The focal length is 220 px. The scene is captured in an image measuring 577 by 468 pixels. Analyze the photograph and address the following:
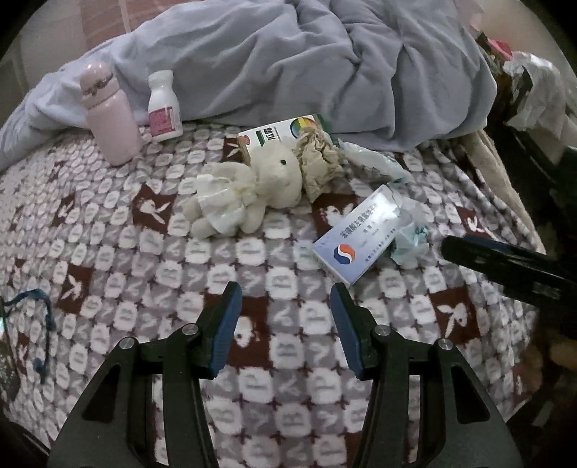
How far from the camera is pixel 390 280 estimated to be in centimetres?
17.8

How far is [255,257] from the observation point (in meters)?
0.185

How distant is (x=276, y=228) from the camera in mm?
202

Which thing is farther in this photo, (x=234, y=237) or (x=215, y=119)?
(x=215, y=119)

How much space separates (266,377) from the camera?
133mm

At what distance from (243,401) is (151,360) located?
0.091 meters

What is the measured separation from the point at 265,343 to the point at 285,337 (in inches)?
0.61

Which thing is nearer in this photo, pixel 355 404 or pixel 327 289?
pixel 355 404

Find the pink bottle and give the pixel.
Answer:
(110, 115)

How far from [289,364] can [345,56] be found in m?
0.317

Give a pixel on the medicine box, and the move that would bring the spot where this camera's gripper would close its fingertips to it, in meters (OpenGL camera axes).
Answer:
(361,238), offset (0.064, 0.033, -0.050)

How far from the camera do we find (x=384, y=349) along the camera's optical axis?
6.7 cm

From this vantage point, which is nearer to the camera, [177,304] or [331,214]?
[177,304]

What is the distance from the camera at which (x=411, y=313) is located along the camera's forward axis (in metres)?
0.158

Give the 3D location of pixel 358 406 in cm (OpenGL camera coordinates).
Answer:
(5.3, -12.4, -11.8)

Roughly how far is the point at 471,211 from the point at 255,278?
292 millimetres

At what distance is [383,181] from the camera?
0.770 ft

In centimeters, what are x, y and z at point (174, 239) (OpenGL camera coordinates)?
(-10.5, -0.4, -19.2)

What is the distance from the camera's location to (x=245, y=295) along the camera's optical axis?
0.547 feet

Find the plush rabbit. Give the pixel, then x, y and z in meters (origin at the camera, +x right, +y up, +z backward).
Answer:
[252,194], at (-0.027, 0.034, -0.184)
